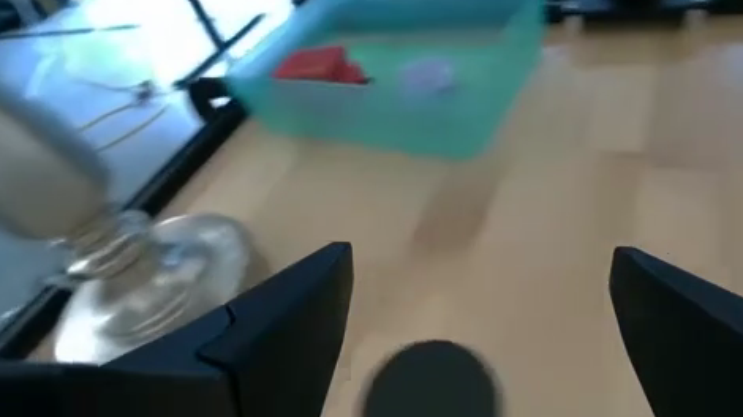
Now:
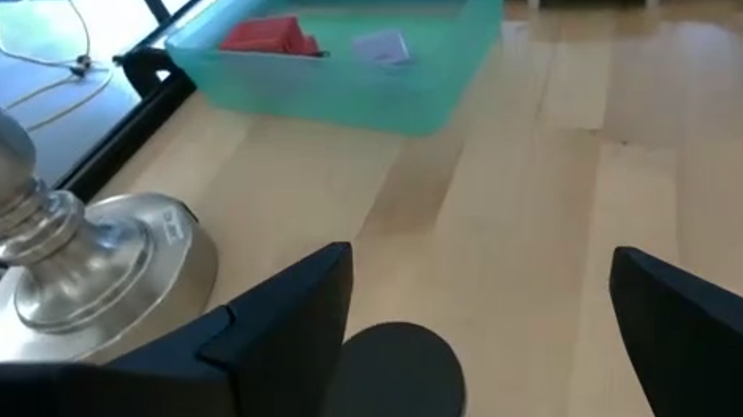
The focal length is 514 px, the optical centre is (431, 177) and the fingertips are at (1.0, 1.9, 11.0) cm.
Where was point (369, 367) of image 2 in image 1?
[409, 382]
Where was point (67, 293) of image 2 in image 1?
[135, 305]
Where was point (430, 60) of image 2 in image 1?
[471, 86]
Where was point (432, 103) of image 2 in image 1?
[472, 127]
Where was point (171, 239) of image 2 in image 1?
[229, 256]
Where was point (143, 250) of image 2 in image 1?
[203, 267]
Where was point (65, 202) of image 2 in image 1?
[134, 221]
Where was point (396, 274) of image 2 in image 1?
[435, 294]
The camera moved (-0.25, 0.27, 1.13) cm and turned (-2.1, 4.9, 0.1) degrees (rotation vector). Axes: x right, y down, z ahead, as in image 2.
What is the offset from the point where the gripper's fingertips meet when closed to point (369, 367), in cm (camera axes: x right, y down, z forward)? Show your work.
In image 1: (409, 382)
Lens distortion: small
Corrected for the turn = (409, 382) rotated by (2.1, -4.9, -0.1) degrees = (366, 362)
Shift in y = 362 − 367 = -5 px, too small to triangulate
Depth ≈ 15.8 cm
Right of the camera = (x − centre x) × depth / focal length = (369 − 431) × 15.8 / 514 = -1.9 cm
Down from the camera = (y − centre y) × depth / focal length = (367 − 177) × 15.8 / 514 = 5.8 cm
From the fingertips = (right, down, depth) − fingertips = (-1.9, 5.8, 15.8) − (1.0, 1.9, 11.0) = (-2.9, 3.9, 4.8) cm
Between the fingers? no
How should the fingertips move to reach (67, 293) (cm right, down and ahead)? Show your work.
In image 1: (135, 305)
Lens distortion: small
Corrected for the turn = (135, 305) rotated by (2.1, -4.9, -0.1) degrees = (76, 292)
Shift in x = 76 − 67 = 9 px, too small to triangulate
Depth ≈ 27.4 cm
Right of the camera ≈ -19.7 cm
Down from the camera ≈ 6.3 cm
From the fingertips = (right, down, depth) − fingertips = (-19.7, 6.3, 27.4) − (1.0, 1.9, 11.0) = (-20.7, 4.4, 16.4) cm
Between the fingers? no
